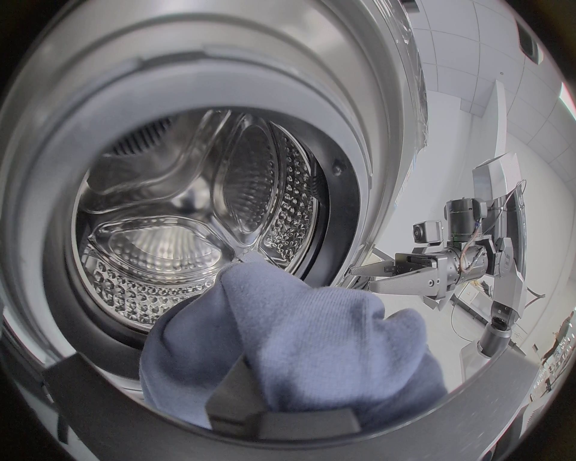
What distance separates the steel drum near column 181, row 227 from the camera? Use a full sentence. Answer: From the viewpoint of this photo, the steel drum near column 181, row 227 is 13.0 in away.
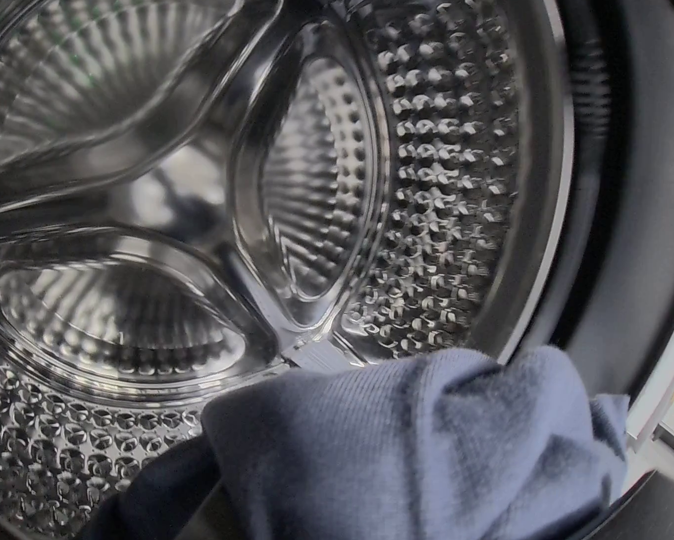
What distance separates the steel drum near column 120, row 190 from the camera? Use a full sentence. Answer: From the viewpoint of this photo, the steel drum near column 120, row 190 is 6.3 in away.
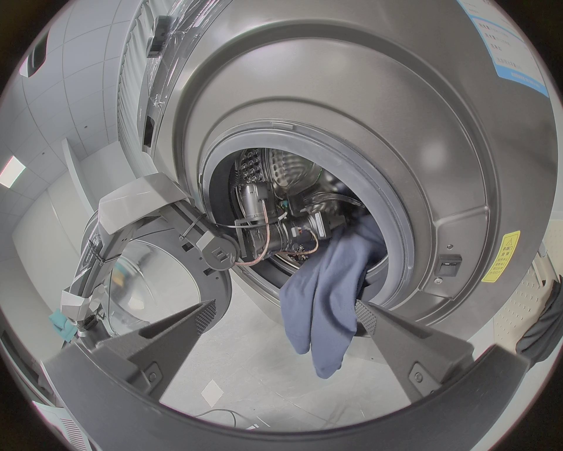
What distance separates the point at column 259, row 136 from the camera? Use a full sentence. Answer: From the viewpoint of this photo, the point at column 259, row 136 is 4.5 in away.
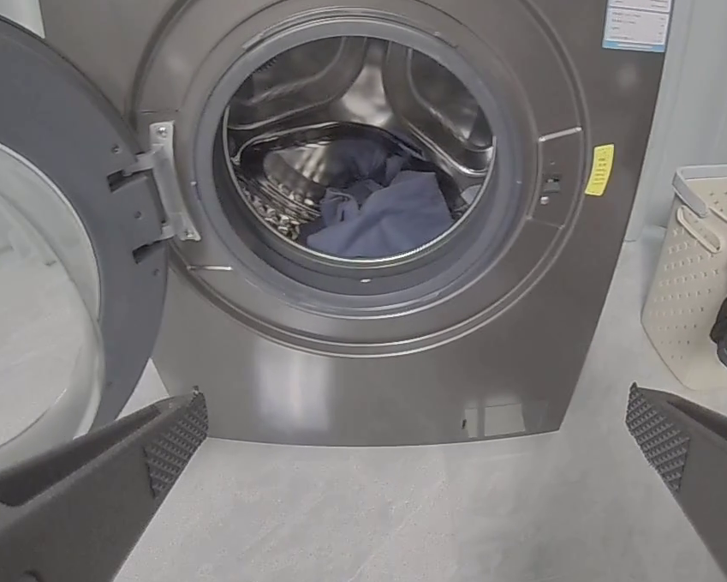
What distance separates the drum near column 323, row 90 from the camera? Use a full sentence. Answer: From the viewpoint of this photo, the drum near column 323, row 90 is 24.6 in away.
